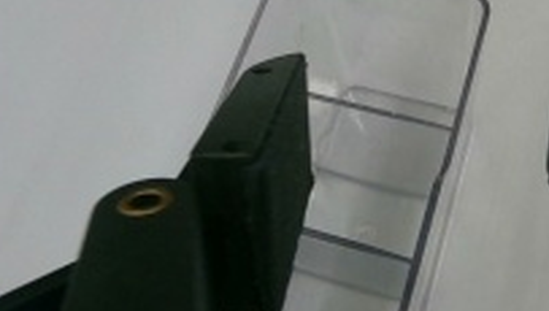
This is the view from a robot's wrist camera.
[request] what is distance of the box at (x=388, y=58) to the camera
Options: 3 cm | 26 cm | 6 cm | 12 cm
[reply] 26 cm
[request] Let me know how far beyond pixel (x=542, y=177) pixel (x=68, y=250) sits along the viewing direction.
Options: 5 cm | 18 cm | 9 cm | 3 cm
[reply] 5 cm
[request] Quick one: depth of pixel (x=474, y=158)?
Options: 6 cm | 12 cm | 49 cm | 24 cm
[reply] 24 cm
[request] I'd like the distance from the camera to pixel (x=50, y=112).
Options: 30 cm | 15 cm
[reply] 30 cm
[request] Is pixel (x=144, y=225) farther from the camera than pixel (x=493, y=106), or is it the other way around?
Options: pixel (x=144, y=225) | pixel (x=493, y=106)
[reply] pixel (x=493, y=106)
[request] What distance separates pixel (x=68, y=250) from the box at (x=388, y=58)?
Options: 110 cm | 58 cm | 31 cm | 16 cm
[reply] 16 cm
